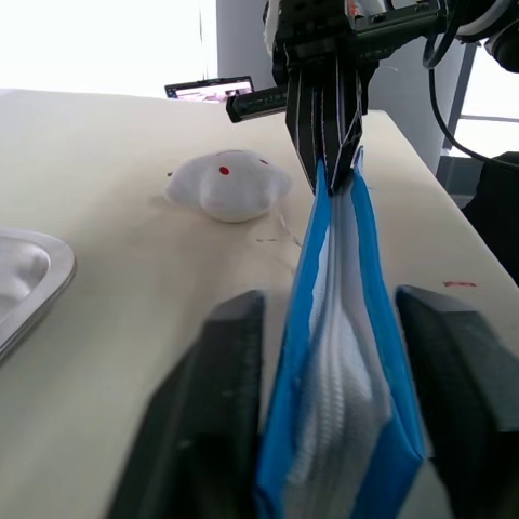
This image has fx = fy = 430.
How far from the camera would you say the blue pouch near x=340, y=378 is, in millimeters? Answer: Roughly 79 mm from the viewpoint.
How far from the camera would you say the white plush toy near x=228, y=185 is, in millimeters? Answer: Roughly 296 mm from the viewpoint.
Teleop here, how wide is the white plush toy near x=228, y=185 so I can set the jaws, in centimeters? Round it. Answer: About 5 cm.
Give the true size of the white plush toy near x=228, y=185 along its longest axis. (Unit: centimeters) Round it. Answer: 9 cm, roughly.
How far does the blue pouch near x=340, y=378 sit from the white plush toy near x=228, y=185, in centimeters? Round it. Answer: Just about 24 cm.
